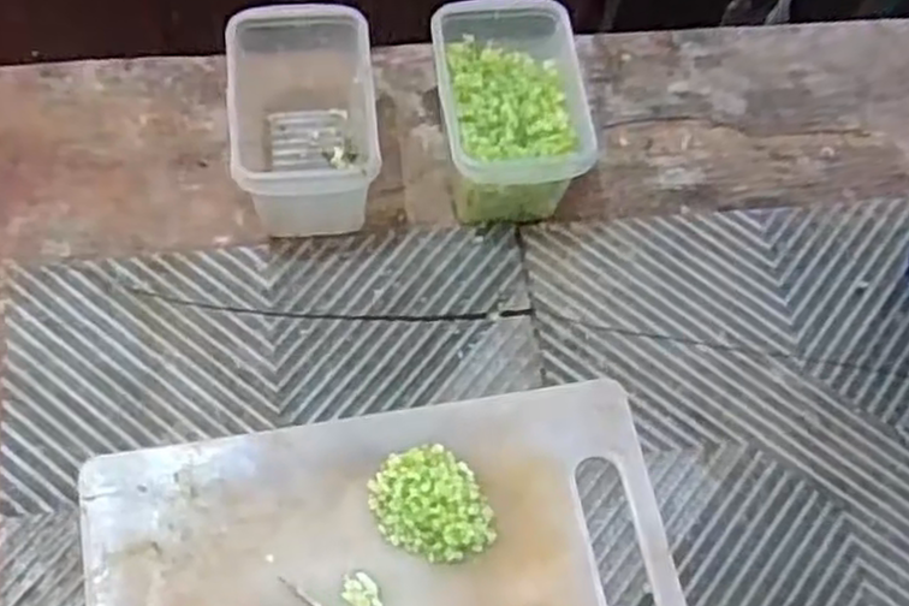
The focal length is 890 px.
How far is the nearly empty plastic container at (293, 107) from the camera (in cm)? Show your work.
Edge pixels: (297, 3), (309, 236)
Physical span: about 18.0 cm
Apparent span = sqrt((309 - 297)^2 + (236 - 3)^2) = 233 px
Depth = focal length * physical span / apparent span = 890 * 18.0 / 233 = 68.8 cm
